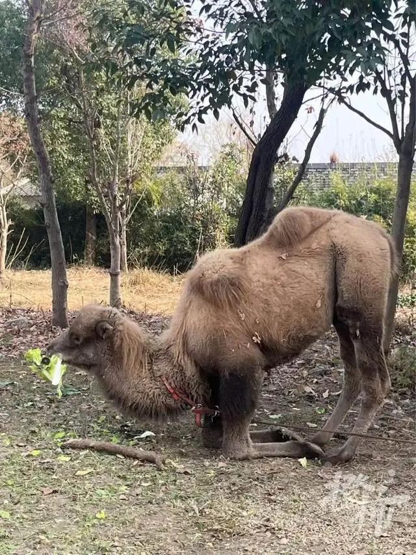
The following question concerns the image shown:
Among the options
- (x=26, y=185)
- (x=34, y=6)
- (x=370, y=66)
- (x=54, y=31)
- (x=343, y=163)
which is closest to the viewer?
(x=370, y=66)

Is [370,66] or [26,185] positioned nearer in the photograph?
[370,66]

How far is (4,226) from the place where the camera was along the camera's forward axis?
18500 millimetres

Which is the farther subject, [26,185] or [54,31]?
[26,185]

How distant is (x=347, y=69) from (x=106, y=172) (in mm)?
11997

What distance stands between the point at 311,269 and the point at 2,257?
49.5 ft

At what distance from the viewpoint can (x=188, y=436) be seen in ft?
17.6

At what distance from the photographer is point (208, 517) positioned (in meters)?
3.61

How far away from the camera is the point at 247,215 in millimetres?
7633

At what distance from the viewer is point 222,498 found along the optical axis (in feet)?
12.8

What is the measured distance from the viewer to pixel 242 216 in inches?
302

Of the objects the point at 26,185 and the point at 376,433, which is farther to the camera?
the point at 26,185

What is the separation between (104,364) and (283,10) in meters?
3.06

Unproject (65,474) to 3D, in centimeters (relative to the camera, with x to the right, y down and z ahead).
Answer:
(-93, 129, 410)

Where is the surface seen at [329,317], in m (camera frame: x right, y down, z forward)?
(0.95, 0.31, 4.90)

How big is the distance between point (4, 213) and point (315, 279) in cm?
1552

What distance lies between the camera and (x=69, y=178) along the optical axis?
20.2m

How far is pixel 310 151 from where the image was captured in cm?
783

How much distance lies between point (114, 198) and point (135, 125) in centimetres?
610

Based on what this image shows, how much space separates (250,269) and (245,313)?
370 mm

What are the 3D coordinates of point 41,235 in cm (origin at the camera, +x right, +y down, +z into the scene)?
(-635, -162, 2400)

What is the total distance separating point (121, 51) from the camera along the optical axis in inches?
256

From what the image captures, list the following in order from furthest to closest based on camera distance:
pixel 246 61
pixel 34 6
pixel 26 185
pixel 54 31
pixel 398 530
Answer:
pixel 26 185, pixel 54 31, pixel 34 6, pixel 246 61, pixel 398 530
